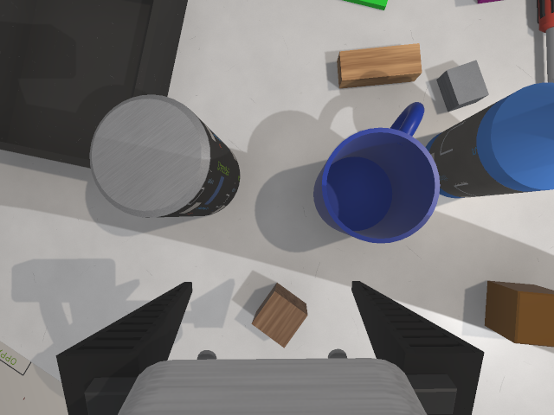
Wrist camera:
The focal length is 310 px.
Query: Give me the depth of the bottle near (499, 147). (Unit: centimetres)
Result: 17.7 centimetres.
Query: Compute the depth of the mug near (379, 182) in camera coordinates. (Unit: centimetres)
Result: 27.9 centimetres.
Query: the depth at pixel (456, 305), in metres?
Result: 0.277 metres.
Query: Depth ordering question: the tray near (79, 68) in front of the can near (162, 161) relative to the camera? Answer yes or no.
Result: No.
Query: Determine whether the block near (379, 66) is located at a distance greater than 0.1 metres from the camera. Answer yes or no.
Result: Yes.
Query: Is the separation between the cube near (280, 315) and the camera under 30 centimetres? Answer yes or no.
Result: Yes.
